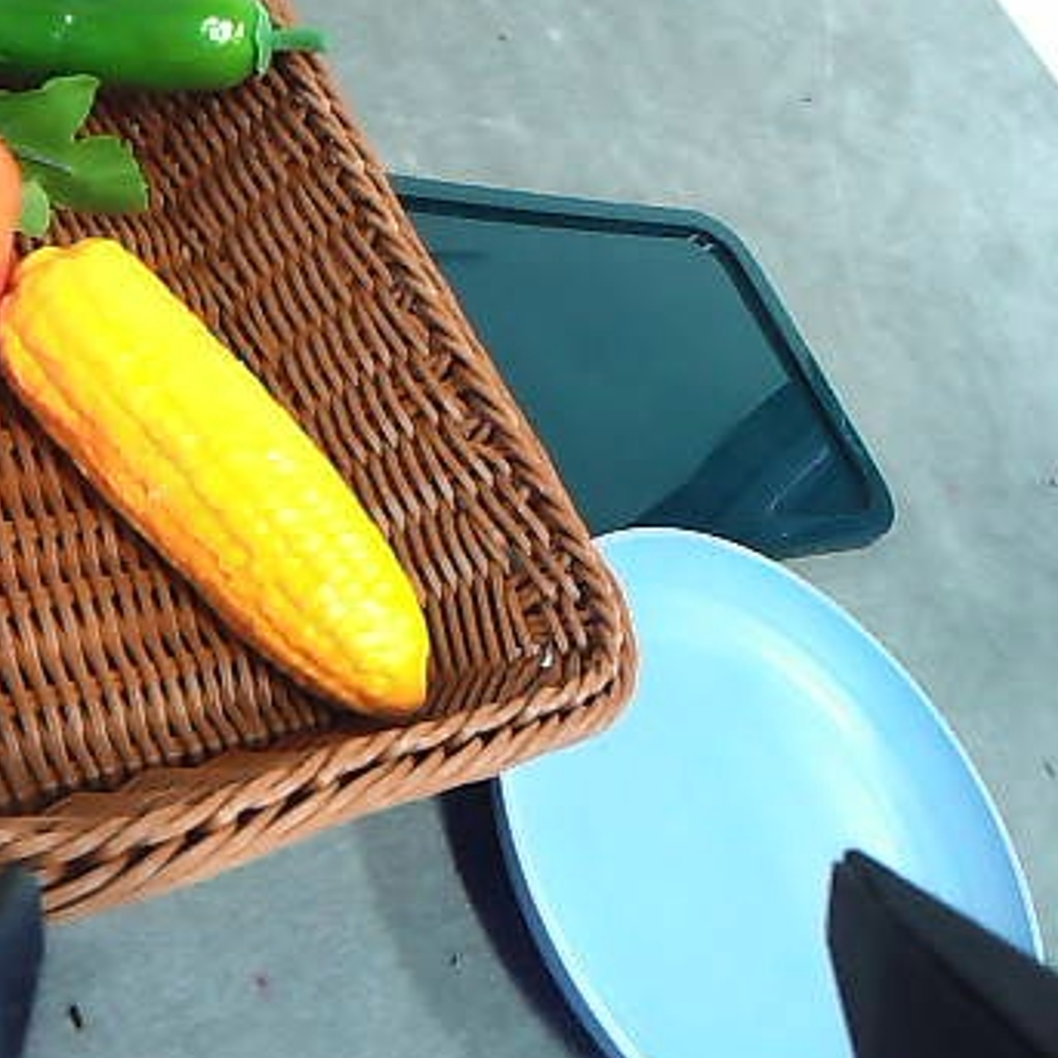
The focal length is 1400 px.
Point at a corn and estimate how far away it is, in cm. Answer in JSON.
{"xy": [174, 427], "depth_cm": 31.7}
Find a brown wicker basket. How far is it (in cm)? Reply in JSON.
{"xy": [103, 741], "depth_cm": 31.1}
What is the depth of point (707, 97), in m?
0.695
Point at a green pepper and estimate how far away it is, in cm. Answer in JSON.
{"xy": [174, 26], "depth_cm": 37.8}
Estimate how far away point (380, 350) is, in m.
0.379
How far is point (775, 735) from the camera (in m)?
0.456
